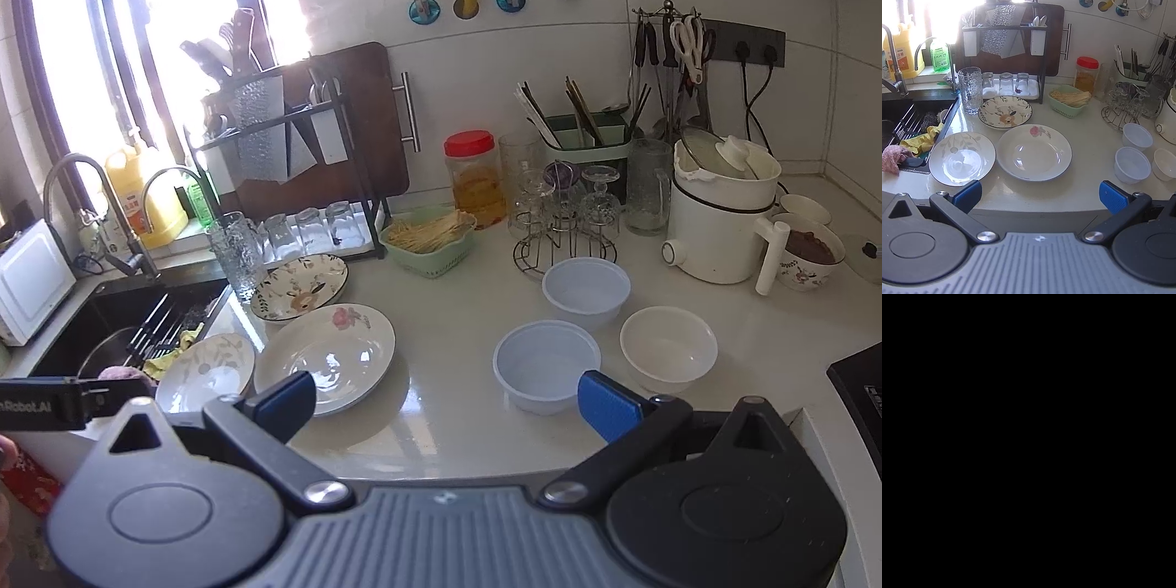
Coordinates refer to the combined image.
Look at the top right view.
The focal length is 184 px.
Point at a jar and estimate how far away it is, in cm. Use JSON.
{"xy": [1086, 74], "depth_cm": 68.9}
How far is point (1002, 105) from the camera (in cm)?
65.3
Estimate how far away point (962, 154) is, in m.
0.48
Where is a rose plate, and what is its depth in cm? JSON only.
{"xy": [1034, 152], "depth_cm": 51.2}
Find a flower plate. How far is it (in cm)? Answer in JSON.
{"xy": [1005, 111], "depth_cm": 63.1}
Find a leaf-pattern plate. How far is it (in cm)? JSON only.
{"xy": [962, 158], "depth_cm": 47.2}
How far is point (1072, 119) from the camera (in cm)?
64.8
